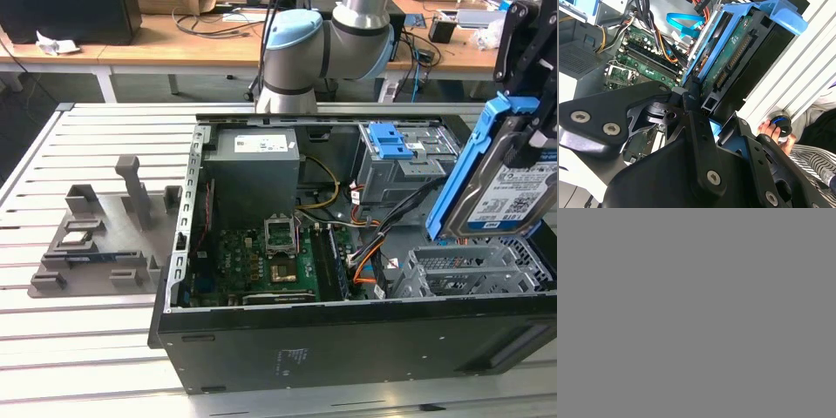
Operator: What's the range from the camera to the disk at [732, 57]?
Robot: Around 11.6 cm.
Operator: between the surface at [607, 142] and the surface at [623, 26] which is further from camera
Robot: The surface at [623, 26].
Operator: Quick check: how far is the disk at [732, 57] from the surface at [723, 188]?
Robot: Around 8.4 cm.
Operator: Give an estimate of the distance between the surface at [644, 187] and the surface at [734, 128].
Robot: Around 8.4 cm.
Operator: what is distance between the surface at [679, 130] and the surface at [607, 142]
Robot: Around 4.3 cm.
